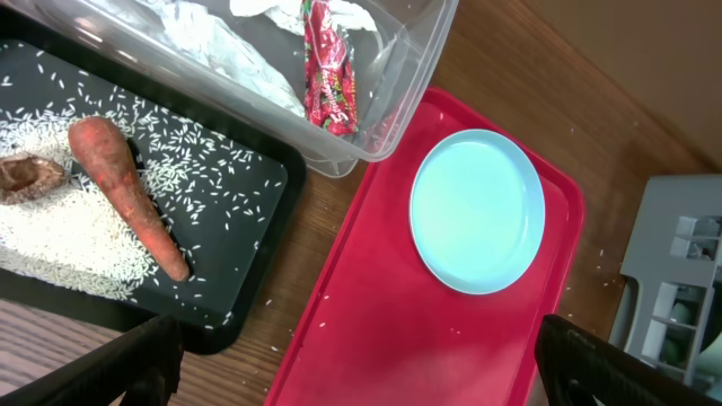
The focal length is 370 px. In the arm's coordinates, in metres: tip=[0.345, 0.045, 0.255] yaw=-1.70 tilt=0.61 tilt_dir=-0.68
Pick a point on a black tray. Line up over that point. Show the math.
Black tray: at (231, 265)
Spot straight below the gripper: (264, 255)
Offset right in the image ≈ -0.028 m
Offset up in the image ≈ -0.010 m
Image right, in the arm's axes = (cos(yaw), sin(yaw)) = (cos(-1.70), sin(-1.70)) = (-0.129, -0.992)
Image up, in the arm's axes = (-sin(yaw), cos(yaw)) = (0.992, -0.129)
Move = offset right × image right + offset up × image up = -0.028 × (-0.129, -0.992) + (-0.010) × (0.992, -0.129) = (-0.006, 0.029) m
New position = tip + move = (0.345, 0.045) + (-0.006, 0.029) = (0.339, 0.074) m
Distance to move = √((-0.006)² + 0.029²) = 0.030 m
Already lined up (within 0.02 m)? 0.030 ≥ 0.02, so no
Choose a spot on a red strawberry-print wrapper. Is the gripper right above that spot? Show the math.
Red strawberry-print wrapper: at (329, 103)
Spot straight below the gripper: (264, 255)
Offset right in the image ≈ 0.058 m
Offset up in the image ≈ 0.147 m
Image right, in the arm's axes = (cos(yaw), sin(yaw)) = (cos(-1.70), sin(-1.70)) = (-0.129, -0.992)
Image up, in the arm's axes = (-sin(yaw), cos(yaw)) = (0.992, -0.129)
Move = offset right × image right + offset up × image up = 0.058 × (-0.129, -0.992) + 0.147 × (0.992, -0.129) = (0.138, -0.076) m
New position = tip + move = (0.345, 0.045) + (0.138, -0.076) = (0.483, -0.031) m
Distance to move = √(0.138² + (-0.076)²) = 0.158 m
Lined up (within 0.02 m)? 0.158 ≥ 0.02, so no
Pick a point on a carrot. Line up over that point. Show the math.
Carrot: at (98, 146)
Spot straight below the gripper: (264, 255)
Offset right in the image ≈ -0.126 m
Offset up in the image ≈ 0.085 m
Image right, in the arm's axes = (cos(yaw), sin(yaw)) = (cos(-1.70), sin(-1.70)) = (-0.129, -0.992)
Image up, in the arm's axes = (-sin(yaw), cos(yaw)) = (0.992, -0.129)
Move = offset right × image right + offset up × image up = -0.126 × (-0.129, -0.992) + 0.085 × (0.992, -0.129) = (0.101, 0.114) m
New position = tip + move = (0.345, 0.045) + (0.101, 0.114) = (0.446, 0.159) m
Distance to move = √(0.101² + 0.114²) = 0.152 m
Already lined up (within 0.02 m)? 0.152 ≥ 0.02, so no
